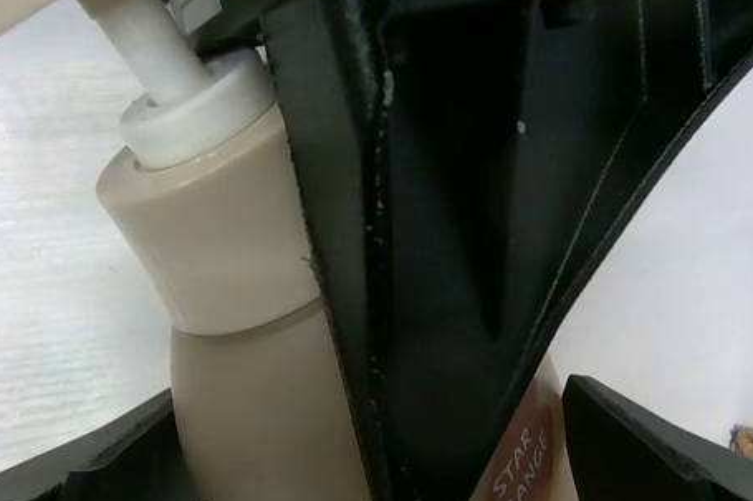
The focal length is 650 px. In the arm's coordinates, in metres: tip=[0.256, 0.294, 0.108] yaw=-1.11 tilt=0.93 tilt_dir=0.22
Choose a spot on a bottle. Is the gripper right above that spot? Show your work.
Bottle: at (290, 460)
Spot straight below the gripper: (311, 363)
Offset right in the image ≈ -0.029 m
Offset up in the image ≈ -0.005 m
Image right, in the arm's axes = (cos(yaw), sin(yaw)) = (cos(-1.11), sin(-1.11)) = (0.445, -0.896)
Image up, in the arm's axes = (-sin(yaw), cos(yaw)) = (0.896, 0.445)
Move = offset right * image right + offset up * image up = -0.029 * (0.445, -0.896) + (-0.005) * (0.896, 0.445) = (-0.017, 0.024) m
Target = tip + move = (0.256, 0.294) + (-0.017, 0.024) = (0.239, 0.318) m
Length of the move = sqrt((-0.017)^2 + 0.024^2) = 0.029 m
Lined up (within 0.02 m)? 0.029 >= 0.02, so no
